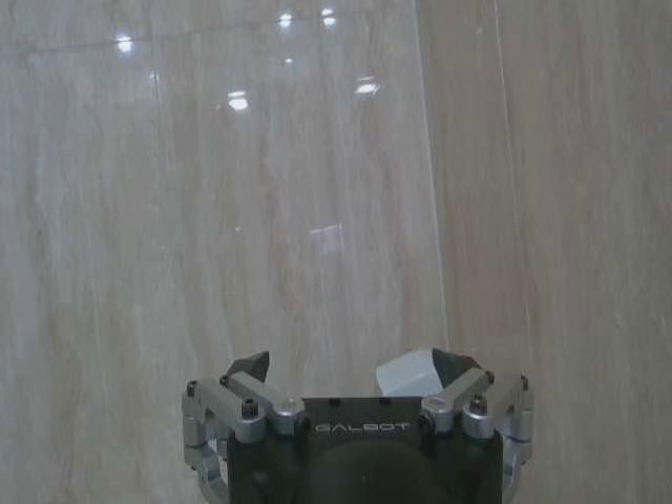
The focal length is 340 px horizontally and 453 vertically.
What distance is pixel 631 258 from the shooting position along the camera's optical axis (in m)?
0.233

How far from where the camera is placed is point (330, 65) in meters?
0.564

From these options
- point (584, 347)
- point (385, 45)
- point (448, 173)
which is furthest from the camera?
point (385, 45)

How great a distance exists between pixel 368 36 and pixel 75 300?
1.891 ft

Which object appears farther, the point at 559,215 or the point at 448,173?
the point at 448,173

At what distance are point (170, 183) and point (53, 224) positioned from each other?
190 mm

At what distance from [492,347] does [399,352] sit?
169mm

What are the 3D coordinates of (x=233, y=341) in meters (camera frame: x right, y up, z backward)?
(-0.171, -0.103, -0.556)

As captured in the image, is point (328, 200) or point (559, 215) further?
point (328, 200)

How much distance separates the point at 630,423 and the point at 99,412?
67.8 centimetres

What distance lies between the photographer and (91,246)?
541 mm

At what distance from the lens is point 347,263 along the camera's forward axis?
565 millimetres

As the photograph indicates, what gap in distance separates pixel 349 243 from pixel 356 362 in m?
0.149

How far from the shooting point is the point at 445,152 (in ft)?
1.675

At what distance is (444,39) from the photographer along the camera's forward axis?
1.591 ft

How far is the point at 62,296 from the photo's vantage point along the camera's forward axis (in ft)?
1.770

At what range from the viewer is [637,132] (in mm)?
221

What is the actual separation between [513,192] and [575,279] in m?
0.099

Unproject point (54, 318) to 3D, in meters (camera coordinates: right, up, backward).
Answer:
(-0.453, -0.073, -0.540)

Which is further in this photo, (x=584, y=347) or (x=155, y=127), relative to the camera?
(x=155, y=127)

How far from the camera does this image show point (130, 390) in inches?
21.61

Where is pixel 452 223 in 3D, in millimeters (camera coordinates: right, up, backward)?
(173, 40, -514)

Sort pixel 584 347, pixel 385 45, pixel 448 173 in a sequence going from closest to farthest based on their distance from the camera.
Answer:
pixel 584 347, pixel 448 173, pixel 385 45
